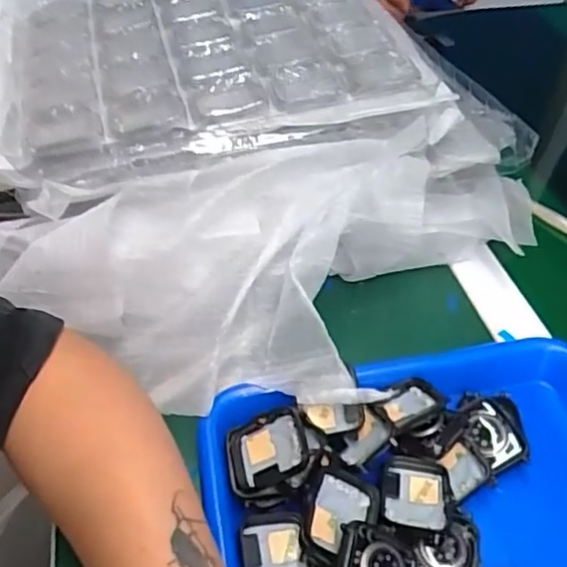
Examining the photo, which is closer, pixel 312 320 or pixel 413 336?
pixel 312 320

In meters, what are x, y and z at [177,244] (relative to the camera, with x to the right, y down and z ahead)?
(-0.067, -0.025, 0.385)

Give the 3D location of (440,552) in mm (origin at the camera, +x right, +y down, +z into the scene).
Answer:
(82, 139, 324)

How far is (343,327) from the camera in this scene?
0.452 metres

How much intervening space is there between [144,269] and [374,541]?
20.5 cm

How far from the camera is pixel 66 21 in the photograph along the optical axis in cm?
51.2

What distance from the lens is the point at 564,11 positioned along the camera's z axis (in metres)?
0.896

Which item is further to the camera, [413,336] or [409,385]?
[413,336]

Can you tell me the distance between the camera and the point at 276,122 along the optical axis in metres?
0.401

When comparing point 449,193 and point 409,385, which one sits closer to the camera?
point 409,385

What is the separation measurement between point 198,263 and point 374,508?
0.179m

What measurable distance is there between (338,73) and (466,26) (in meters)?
0.601

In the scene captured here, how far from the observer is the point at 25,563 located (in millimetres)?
992

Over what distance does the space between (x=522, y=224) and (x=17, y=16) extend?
474 mm

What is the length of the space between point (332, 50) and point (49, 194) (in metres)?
0.233

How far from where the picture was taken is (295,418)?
1.125ft

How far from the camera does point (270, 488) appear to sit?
1.100 ft

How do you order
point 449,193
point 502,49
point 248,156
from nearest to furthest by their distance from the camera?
point 248,156
point 449,193
point 502,49

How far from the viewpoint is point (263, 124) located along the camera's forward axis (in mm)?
402

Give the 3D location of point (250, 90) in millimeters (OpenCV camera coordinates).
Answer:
(-23, -135, 420)

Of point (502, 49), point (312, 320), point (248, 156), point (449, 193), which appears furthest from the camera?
point (502, 49)

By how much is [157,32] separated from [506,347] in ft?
1.166

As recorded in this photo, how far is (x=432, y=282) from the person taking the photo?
1.532 ft
